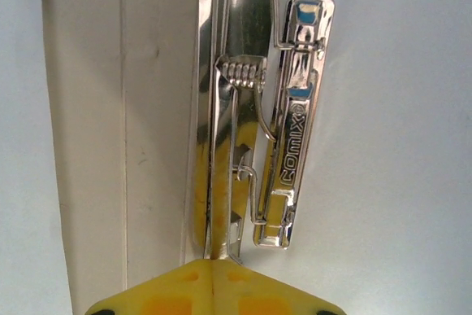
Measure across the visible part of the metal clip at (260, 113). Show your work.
Physical span ≈ 3.1 cm
Edges: (196, 111), (312, 115)
Span in the image = √((312 - 196)² + (115 - 111)²) = 116 px
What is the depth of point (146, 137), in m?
0.09
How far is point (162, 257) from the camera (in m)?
0.11
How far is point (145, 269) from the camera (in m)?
0.11
